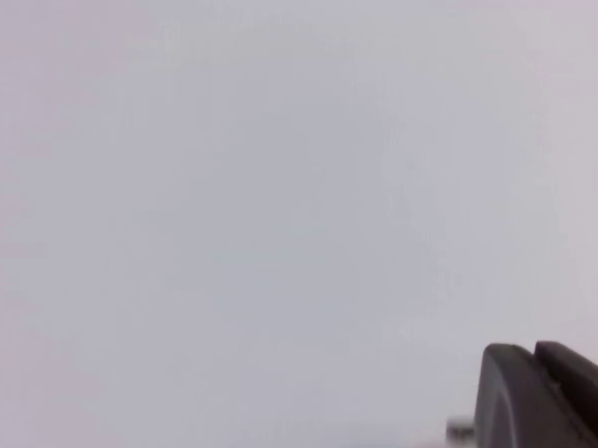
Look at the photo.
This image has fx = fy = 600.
| the spot at [191, 125] distance from viewpoint | 24.0 inches |
| d(the spot at [342, 196], the spot at [500, 43]) | 8.3 inches |
| depth reading for the spot at [500, 43] | 23.6 inches |
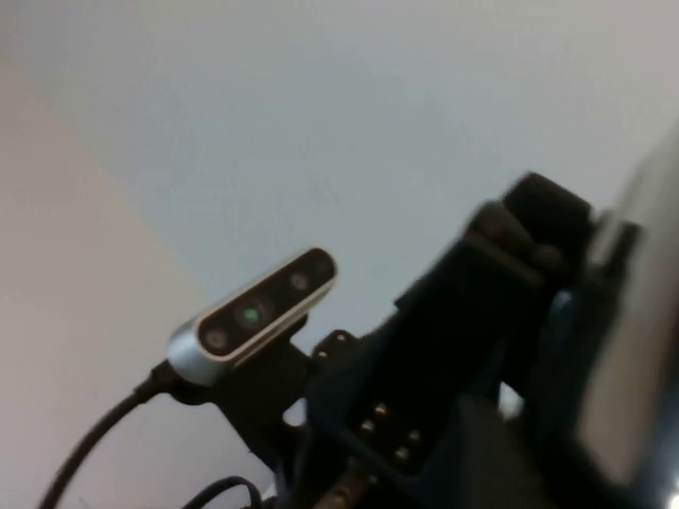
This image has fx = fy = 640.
| the spot at [328, 15] distance from viewpoint | 31.0 inches |
| d(the spot at [328, 15], the spot at [412, 173]) | 8.6 inches |
| depth reading for the spot at [659, 91] | 24.7 inches |
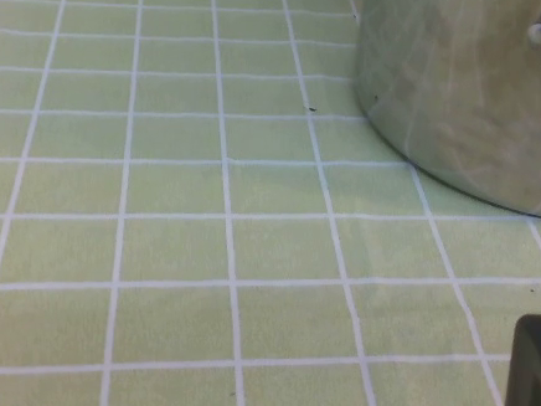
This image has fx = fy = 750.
| the spot at [494, 363] distance from viewpoint | 12.1 inches |
| d(the spot at [331, 199], the spot at [82, 113]) | 5.8 inches |
| depth reading for the spot at [331, 199] | 14.8 inches |
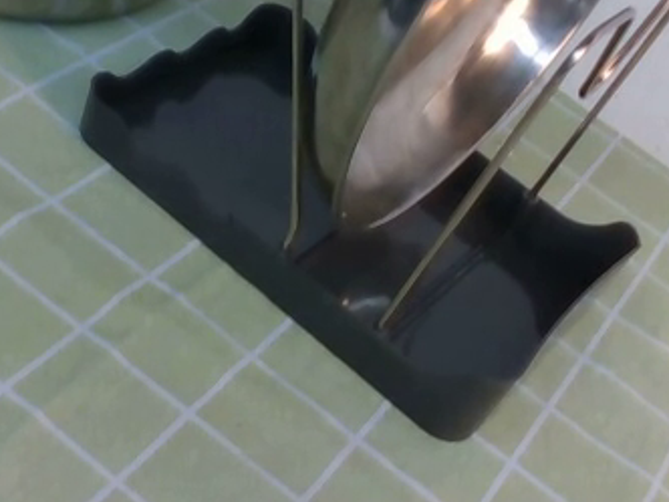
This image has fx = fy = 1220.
| the spot at [639, 440] distance from viewpoint | 19.4 inches |
| d(the spot at [639, 440], the spot at [357, 166]) | 6.5 inches |
| depth reading for the spot at [323, 158] | 15.5 inches |
